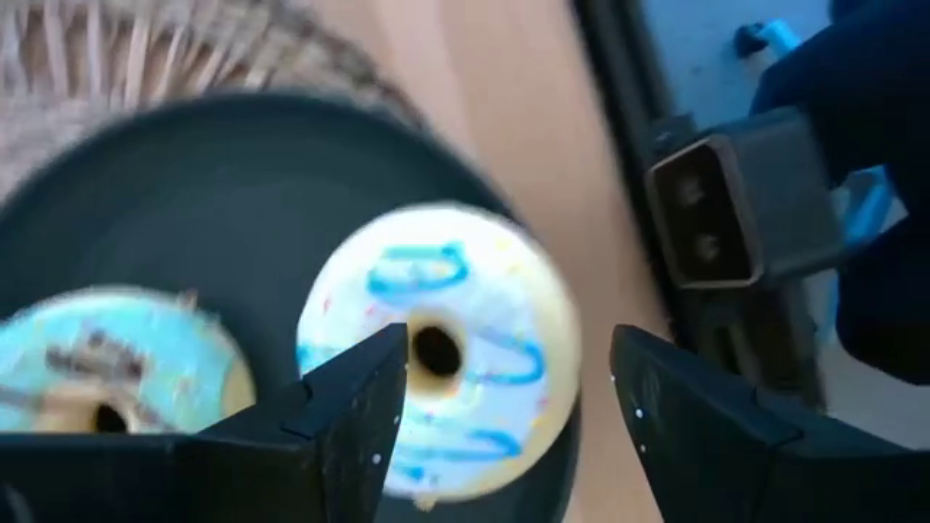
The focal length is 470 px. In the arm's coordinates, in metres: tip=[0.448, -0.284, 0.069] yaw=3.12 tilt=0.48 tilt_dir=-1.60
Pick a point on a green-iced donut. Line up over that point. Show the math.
Green-iced donut: pixel (116, 381)
Where the gripper would land: (511, 348)
Gap right in the picture ≈ -0.098 m
Gap up in the picture ≈ -0.009 m
Picture right, in the arm's axes = (cos(yaw), sin(yaw)) = (cos(3.12), sin(3.12)) = (-1.000, 0.022)
Picture up, in the arm's axes = (-sin(yaw), cos(yaw)) = (-0.022, -1.000)
Move = gap right × picture right + gap up × picture up = -0.098 × (-1.000, 0.022) + (-0.009) × (-0.022, -1.000) = (0.098, 0.007) m
New position = tip + move = (0.448, -0.284) + (0.098, 0.007) = (0.546, -0.277) m
Length of the move = √(0.098² + 0.007²) = 0.098 m
Already lined up (within 0.02 m)? 0.098 ≥ 0.02, so no
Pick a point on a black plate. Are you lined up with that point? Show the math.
Black plate: pixel (189, 189)
Where the gripper would land: (511, 348)
Gap right in the picture ≈ -0.099 m
Gap up in the picture ≈ 0.048 m
Picture right, in the arm's axes = (cos(yaw), sin(yaw)) = (cos(3.12), sin(3.12)) = (-1.000, 0.022)
Picture up, in the arm's axes = (-sin(yaw), cos(yaw)) = (-0.022, -1.000)
Move = gap right × picture right + gap up × picture up = -0.099 × (-1.000, 0.022) + 0.048 × (-0.022, -1.000) = (0.098, -0.050) m
New position = tip + move = (0.448, -0.284) + (0.098, -0.050) = (0.546, -0.334) m
Length of the move = √(0.098² + (-0.050)²) = 0.110 m
Lined up (within 0.02 m)? 0.110 ≥ 0.02, so no
